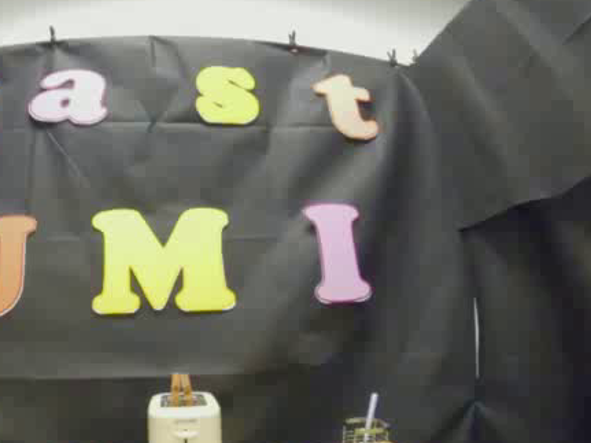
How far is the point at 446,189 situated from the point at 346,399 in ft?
2.70

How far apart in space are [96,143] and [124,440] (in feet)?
2.86

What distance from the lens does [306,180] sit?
1.25 meters

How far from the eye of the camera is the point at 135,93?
1.19 meters

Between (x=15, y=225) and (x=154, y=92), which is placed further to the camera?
(x=154, y=92)

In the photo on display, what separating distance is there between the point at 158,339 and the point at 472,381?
94.6 cm

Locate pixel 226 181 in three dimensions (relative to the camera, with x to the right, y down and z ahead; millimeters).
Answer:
(-175, -122, 1167)

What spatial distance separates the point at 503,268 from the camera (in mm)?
1189

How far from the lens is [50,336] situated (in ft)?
2.77

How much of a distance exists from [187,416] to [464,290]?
98.2cm

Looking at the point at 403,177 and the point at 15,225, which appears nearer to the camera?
the point at 15,225

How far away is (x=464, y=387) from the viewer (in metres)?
1.19

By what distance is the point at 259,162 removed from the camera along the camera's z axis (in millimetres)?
1226

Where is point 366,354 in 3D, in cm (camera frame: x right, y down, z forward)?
(20.1, 38.0, 110.9)

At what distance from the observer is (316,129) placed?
4.389 feet

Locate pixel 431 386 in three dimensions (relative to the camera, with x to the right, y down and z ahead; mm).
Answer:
(419, 492, 1148)

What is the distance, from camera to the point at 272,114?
1312 mm

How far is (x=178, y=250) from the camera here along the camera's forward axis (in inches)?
40.96

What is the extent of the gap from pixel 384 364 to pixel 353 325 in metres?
0.15

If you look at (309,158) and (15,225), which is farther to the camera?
(309,158)

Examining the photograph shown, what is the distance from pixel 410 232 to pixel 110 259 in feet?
2.79
